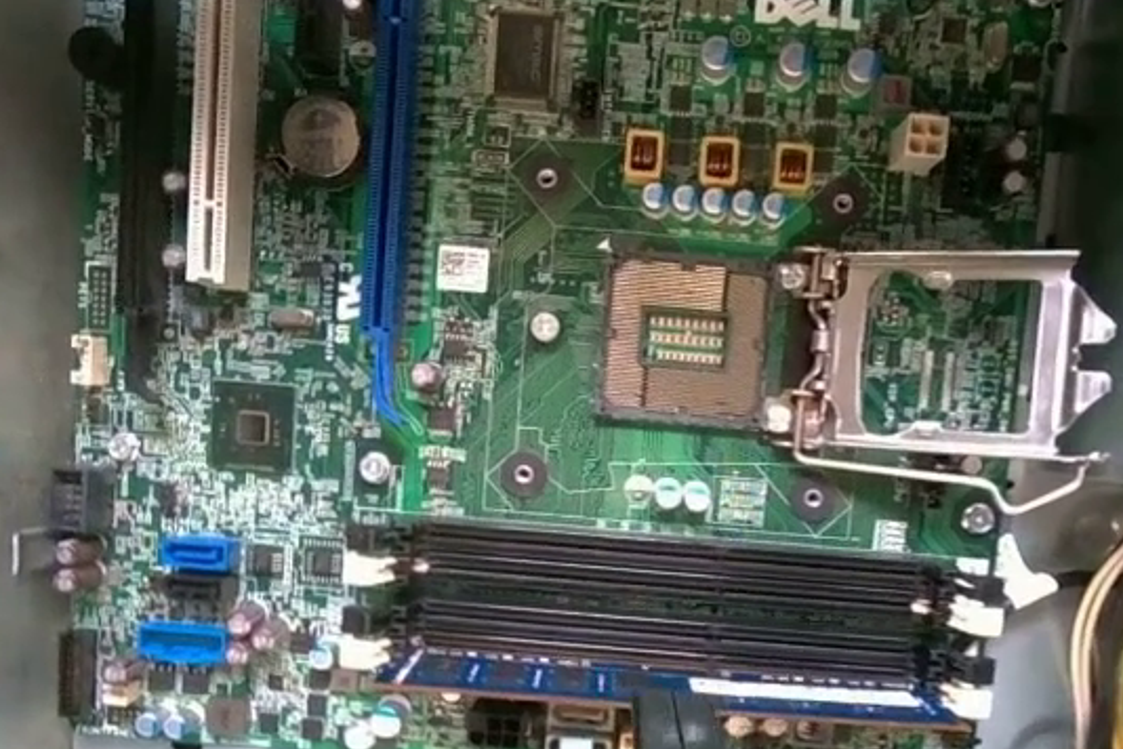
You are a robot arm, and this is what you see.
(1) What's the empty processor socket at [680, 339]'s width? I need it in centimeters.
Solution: Looks like 3.9 centimeters.
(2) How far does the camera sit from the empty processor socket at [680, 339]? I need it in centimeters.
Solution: It's roughly 21.1 centimeters from the lens.
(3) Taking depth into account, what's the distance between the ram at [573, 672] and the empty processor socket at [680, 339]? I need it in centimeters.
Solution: About 8.7 centimeters, straight-line.
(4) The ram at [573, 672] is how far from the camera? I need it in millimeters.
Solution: It's 205 millimeters away.
